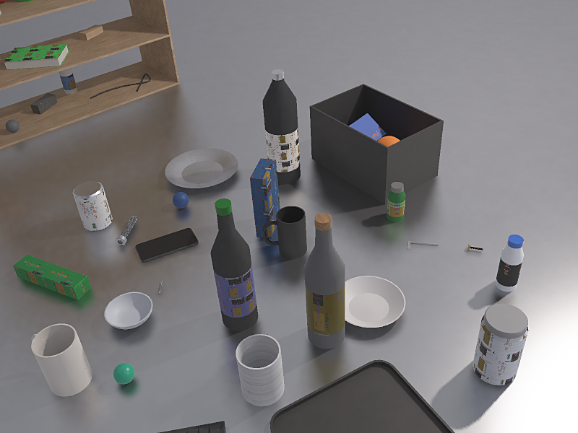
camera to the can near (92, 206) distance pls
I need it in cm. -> around 150 cm
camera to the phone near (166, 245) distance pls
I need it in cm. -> around 148 cm
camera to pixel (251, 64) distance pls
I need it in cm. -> around 232 cm
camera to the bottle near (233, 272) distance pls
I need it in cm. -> around 116 cm
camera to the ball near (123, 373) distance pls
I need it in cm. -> around 114 cm
